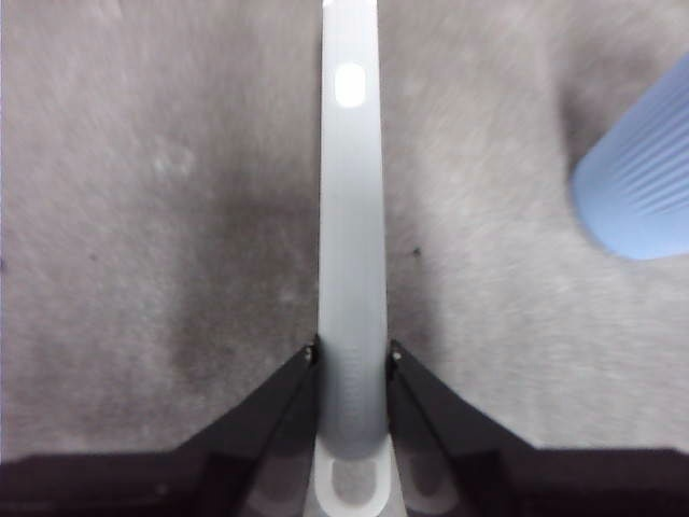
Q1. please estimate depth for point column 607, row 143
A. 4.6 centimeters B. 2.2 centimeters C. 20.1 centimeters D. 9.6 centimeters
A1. C. 20.1 centimeters

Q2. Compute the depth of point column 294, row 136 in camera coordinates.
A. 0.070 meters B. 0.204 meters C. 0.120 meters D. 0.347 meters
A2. B. 0.204 meters

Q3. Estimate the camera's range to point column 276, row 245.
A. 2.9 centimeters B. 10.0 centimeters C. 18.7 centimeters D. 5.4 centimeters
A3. C. 18.7 centimeters

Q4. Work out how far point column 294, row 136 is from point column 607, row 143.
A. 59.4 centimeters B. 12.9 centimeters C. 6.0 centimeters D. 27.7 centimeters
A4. B. 12.9 centimeters

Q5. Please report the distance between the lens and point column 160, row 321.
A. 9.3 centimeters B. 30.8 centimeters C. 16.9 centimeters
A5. C. 16.9 centimeters

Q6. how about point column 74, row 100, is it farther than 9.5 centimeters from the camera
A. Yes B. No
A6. A. Yes

